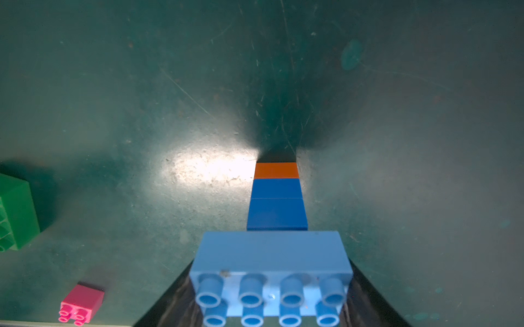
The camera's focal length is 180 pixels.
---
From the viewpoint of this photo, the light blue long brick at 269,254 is 74 millimetres away.
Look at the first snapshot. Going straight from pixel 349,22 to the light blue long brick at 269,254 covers 124 millimetres.
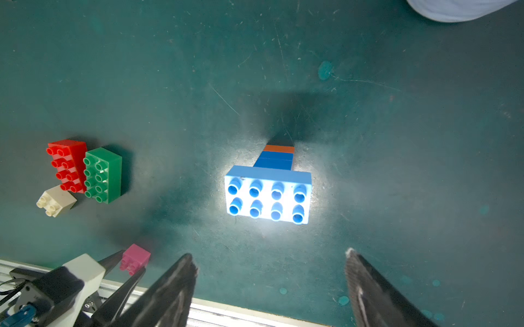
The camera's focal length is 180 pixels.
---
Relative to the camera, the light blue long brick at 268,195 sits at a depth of 131 millimetres.
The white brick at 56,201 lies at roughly 278 millimetres from the camera.
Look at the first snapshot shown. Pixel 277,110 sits 129 millimetres from the camera.
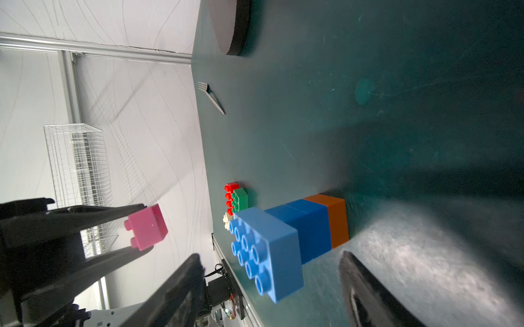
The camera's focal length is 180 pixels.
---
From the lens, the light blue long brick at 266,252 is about 94 millimetres away.
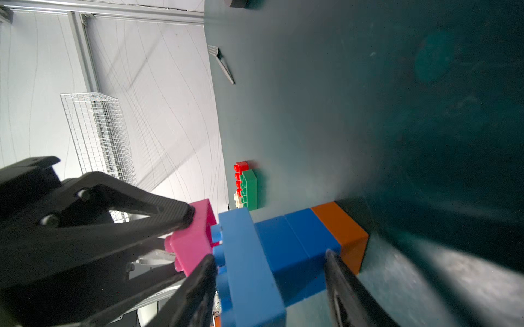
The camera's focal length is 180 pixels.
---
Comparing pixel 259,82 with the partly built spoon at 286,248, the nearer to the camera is the partly built spoon at 286,248.
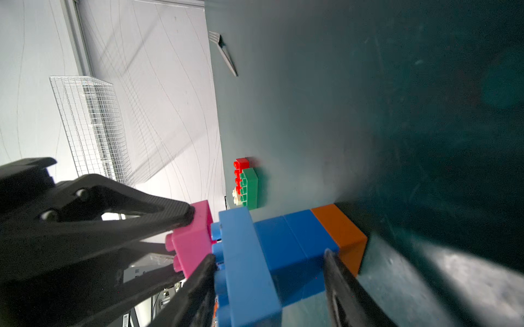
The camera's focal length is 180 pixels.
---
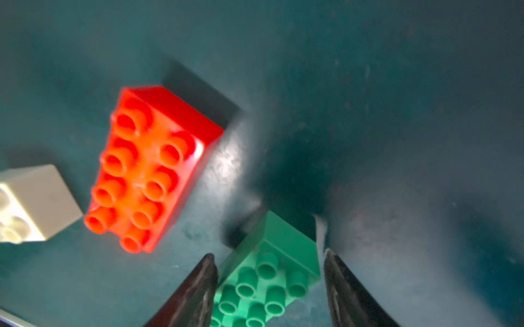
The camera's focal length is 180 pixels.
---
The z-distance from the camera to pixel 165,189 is 68 millimetres.
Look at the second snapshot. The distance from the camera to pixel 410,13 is 150 millimetres.
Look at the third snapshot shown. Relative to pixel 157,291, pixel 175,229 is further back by 830 millimetres.
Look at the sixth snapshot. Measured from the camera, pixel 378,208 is 92 millimetres away.
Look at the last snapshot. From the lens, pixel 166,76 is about 81 millimetres away.
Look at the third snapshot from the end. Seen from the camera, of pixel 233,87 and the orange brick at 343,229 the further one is pixel 233,87.
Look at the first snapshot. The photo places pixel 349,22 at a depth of 106 millimetres.
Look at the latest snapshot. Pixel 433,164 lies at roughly 82 millimetres from the camera.
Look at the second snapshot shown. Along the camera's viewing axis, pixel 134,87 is 217 millimetres out.
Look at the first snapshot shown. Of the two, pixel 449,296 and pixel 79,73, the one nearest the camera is pixel 79,73.
